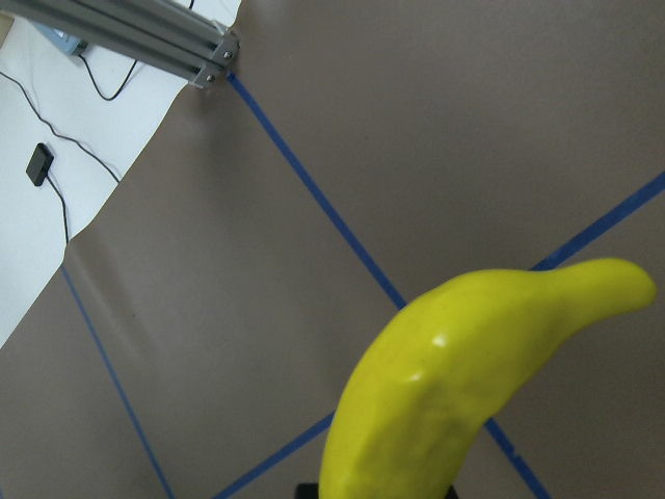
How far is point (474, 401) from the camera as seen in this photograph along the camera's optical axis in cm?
11.7

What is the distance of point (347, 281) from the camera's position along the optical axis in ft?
1.496

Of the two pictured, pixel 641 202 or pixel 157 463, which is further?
pixel 157 463

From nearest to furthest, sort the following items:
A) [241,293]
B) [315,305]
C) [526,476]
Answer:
[526,476] → [315,305] → [241,293]

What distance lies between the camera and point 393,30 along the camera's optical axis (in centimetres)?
42.8

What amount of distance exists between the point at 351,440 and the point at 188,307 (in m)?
0.496

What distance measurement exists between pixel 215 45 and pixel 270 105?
8.2cm

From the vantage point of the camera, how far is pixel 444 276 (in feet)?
1.331

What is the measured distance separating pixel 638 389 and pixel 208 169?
458 millimetres

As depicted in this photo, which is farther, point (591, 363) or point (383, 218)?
point (383, 218)

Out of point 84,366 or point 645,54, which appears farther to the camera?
point 84,366

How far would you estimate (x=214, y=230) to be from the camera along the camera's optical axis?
0.549 meters

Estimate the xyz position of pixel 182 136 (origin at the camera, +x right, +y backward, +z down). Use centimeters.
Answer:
(-18.0, -57.3, -13.3)

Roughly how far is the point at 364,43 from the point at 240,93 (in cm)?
15.3

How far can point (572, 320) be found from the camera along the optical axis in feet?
0.410

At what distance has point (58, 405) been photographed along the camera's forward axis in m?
0.726

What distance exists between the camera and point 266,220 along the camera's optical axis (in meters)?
0.507

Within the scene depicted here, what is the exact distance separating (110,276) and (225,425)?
10.63 inches

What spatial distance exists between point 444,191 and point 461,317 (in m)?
0.299

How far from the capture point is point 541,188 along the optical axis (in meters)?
0.361

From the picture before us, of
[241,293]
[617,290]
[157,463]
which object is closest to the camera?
[617,290]

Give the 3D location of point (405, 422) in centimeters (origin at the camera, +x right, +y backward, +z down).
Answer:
(1.7, -11.4, 4.2)

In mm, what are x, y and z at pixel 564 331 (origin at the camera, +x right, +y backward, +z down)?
(60, -124, 22)
